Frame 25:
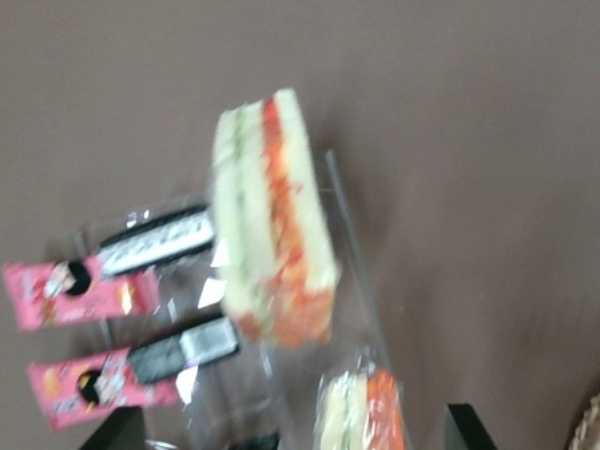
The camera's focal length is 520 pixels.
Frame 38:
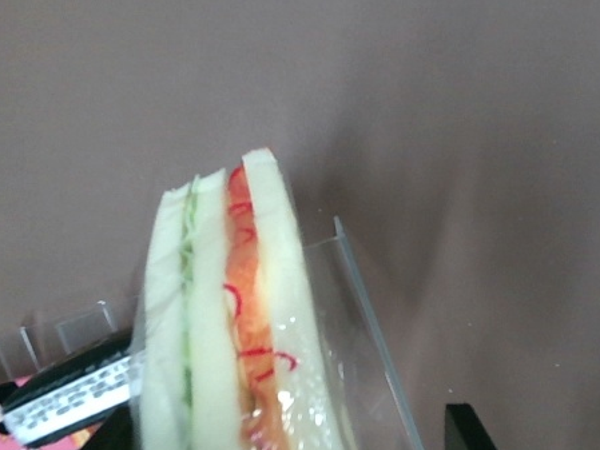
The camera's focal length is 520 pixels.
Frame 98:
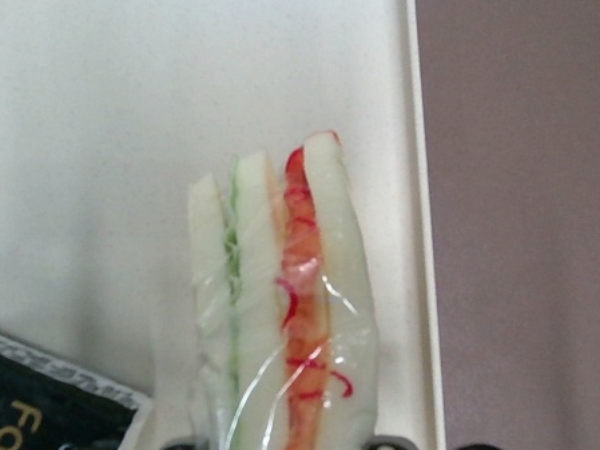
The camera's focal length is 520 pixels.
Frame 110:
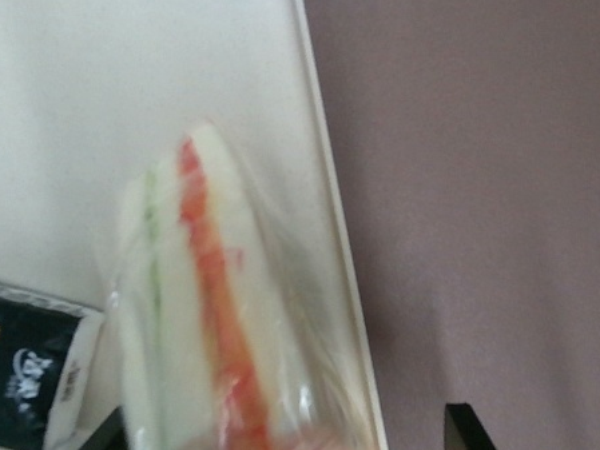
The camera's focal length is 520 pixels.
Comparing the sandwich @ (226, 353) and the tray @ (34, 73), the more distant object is the tray.
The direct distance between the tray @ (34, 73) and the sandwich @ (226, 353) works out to 159 millimeters.
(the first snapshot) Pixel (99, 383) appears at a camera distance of 420 millimeters.
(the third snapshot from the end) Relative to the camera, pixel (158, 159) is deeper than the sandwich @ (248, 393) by 224 millimeters.
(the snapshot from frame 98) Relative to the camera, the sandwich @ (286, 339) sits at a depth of 119 millimeters.
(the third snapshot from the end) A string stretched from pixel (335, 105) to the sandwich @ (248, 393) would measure 246 millimeters.
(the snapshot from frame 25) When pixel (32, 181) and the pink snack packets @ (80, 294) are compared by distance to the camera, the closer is the pink snack packets @ (80, 294).
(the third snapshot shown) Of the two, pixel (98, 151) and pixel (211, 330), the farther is pixel (98, 151).
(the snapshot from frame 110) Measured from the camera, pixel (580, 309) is 211 millimeters away.
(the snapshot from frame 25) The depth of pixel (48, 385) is 425 millimeters.
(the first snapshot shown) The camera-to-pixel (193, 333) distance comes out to 335 millimeters.
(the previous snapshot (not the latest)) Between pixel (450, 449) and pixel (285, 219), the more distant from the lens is pixel (285, 219).
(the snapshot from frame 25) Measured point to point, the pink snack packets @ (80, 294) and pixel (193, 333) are 136 millimeters apart.
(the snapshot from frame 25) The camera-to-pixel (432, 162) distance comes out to 459 millimeters.
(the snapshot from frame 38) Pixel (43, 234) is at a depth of 369 millimeters.
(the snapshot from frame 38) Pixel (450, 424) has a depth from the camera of 127 millimeters.
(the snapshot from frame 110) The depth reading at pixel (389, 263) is 217 millimeters.
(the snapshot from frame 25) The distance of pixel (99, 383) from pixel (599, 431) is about 418 millimeters.
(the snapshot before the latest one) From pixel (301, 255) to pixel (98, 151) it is 115 millimeters.
